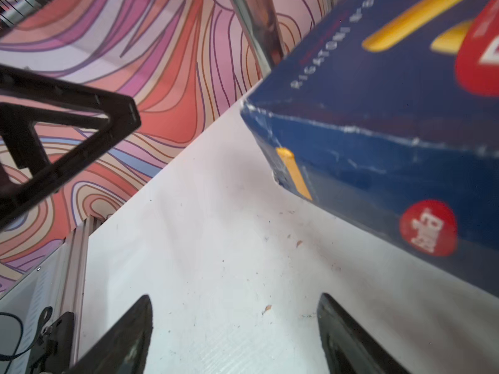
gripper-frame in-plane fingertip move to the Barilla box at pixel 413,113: right by 6.3 centimeters; up by 7.6 centimeters
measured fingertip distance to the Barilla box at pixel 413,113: 10.0 centimeters
